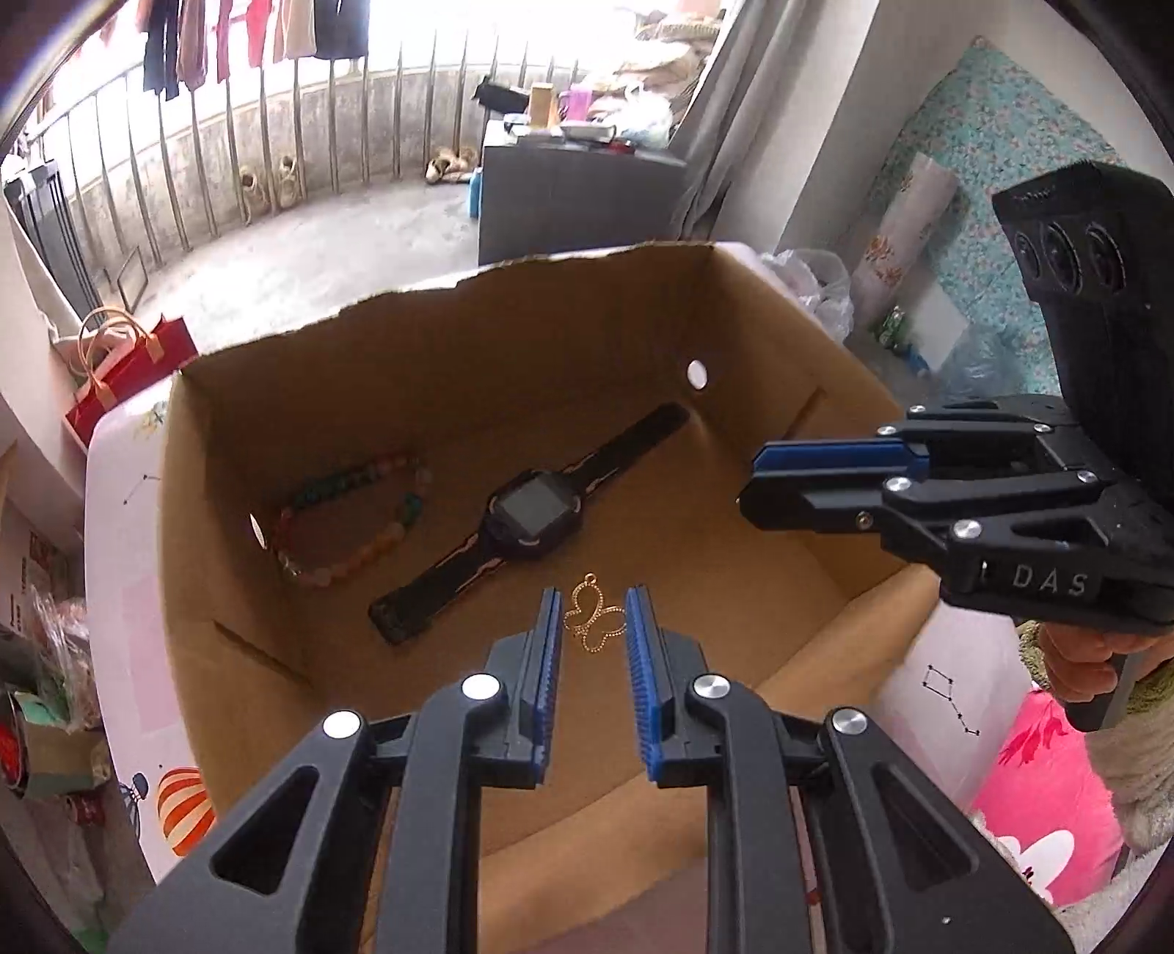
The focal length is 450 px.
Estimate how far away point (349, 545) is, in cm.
20.7
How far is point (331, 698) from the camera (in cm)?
16.6
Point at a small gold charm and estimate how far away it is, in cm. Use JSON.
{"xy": [580, 630], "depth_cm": 20.9}
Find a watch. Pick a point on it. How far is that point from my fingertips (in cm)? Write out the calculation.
Where the fingertips would meet: pixel (587, 612), depth ~ 13.1 cm
Watch: pixel (532, 511), depth ~ 22.2 cm
Forward = object depth - fingertip depth = 22.2 - 13.1 = 9.1 cm
Right of the fingertips ~ -2.7 cm
Down from the fingertips ~ -2.7 cm
Total distance = sqrt(forward**2 + right**2 + down**2) = sqrt(9.1**2 + (-2.7)**2 + (-2.7)**2) = 9.9 cm
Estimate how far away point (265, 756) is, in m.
0.091
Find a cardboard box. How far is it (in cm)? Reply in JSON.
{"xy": [511, 369], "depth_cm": 23.5}
